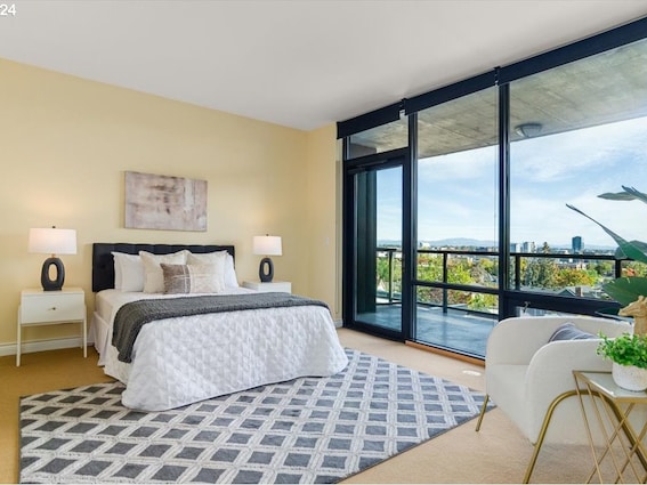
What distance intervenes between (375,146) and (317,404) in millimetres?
3382

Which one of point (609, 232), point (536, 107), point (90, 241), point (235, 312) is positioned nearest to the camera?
point (609, 232)

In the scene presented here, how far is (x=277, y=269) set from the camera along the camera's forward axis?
5724 millimetres

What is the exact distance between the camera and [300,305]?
3.38 m

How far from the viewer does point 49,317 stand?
365 cm

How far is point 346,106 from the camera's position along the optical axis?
4.87 metres

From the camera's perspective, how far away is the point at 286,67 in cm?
384

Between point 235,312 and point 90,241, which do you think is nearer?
point 235,312

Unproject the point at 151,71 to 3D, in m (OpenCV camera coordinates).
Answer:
(-1.69, -1.68, 3.99)

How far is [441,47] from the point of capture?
338 centimetres

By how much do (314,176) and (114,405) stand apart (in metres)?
4.02

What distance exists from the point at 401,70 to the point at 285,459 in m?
3.40

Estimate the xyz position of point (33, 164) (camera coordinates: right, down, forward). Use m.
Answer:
(-2.82, -0.75, 3.96)

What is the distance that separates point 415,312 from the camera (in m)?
4.60

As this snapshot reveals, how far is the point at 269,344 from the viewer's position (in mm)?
3131

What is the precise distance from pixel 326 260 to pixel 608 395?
14.0 ft

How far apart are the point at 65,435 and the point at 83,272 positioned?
2.36m

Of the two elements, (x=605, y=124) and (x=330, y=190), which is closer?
(x=605, y=124)

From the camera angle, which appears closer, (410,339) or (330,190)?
(410,339)

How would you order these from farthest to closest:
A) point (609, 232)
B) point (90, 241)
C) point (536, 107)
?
point (90, 241), point (536, 107), point (609, 232)

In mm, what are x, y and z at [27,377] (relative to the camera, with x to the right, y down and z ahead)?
(-2363, 1077, 3260)

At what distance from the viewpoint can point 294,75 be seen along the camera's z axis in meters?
4.02

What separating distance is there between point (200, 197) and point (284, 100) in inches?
60.8
